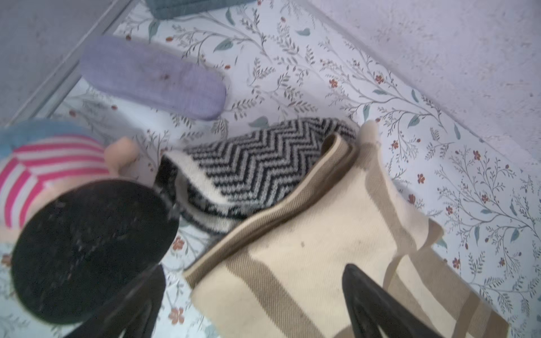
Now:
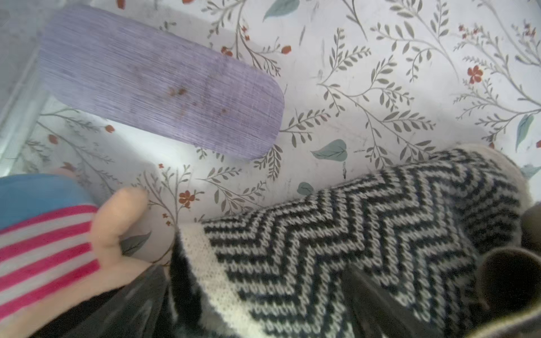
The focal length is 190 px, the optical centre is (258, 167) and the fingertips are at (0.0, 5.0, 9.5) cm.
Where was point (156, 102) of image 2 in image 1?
[151, 82]
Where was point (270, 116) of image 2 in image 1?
[217, 93]
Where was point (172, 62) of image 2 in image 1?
[161, 63]
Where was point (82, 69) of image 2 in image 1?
[109, 64]
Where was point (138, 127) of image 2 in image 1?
[138, 98]
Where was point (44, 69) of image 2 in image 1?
[85, 64]
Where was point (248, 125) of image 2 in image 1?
[205, 97]
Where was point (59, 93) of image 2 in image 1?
[91, 77]
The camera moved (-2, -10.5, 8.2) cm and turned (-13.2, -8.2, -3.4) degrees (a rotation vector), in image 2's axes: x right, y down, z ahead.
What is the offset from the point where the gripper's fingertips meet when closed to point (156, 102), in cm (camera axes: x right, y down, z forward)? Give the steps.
Same point in image 1: (151, 82)
Lens distortion: small
With the camera's turn undone = (151, 82) rotated by (13.2, 8.2, 3.4) degrees = (179, 25)
Disparity in y = 25 - 102 = -77 px
Pixels from centre = 25 - 167 = -142 px
Depth = (focal length * move down - pixels from centre * move ahead) / disparity = (190 * (-10.5) - (-142) * 8.2) / (-77) = (-1995 - (-1164.4)) / (-77) = -830.6 / (-77) = 10.8 cm
Right of the camera ≈ -5.8 cm
Down from the camera ≈ -3.5 cm
From the fingertips = (right, down, depth) - fingertips = (-5.8, -3.5, 10.8) - (0.0, 5.0, 9.5) = (-5.8, -8.5, 1.3) cm
Would closing now pinch that exact spot? no
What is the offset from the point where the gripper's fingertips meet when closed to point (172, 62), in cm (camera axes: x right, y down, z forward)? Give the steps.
Same point in image 1: (161, 63)
Lens distortion: small, but non-square pixels can throw off triangulation
Depth by eye ≈ 11.8 cm
Right of the camera ≈ -5.3 cm
Down from the camera ≈ -6.1 cm
From the fingertips = (right, down, depth) - fingertips = (-5.3, -6.1, 11.8) - (0.0, 5.0, 9.5) = (-5.3, -11.1, 2.3) cm
Would closing now pinch that exact spot? no
